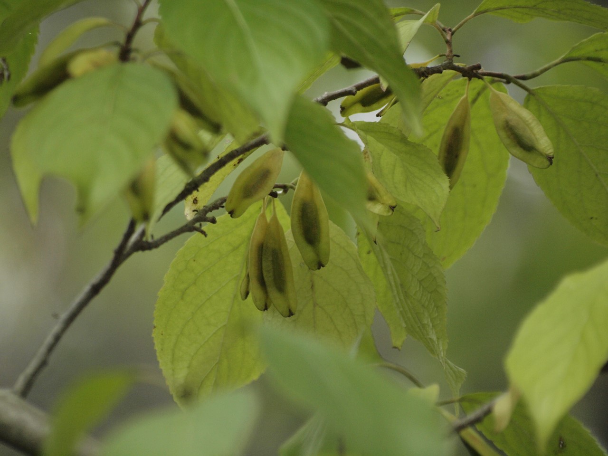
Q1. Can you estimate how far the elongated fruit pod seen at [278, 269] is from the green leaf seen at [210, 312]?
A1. Somewhere around 5cm.

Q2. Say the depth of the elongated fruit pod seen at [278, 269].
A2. The camera is 32cm from the elongated fruit pod seen at [278, 269].

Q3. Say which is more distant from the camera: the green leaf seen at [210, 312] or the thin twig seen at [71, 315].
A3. The green leaf, by depth.

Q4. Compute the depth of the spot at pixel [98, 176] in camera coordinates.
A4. Approximately 21cm.

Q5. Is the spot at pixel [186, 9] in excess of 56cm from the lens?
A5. No

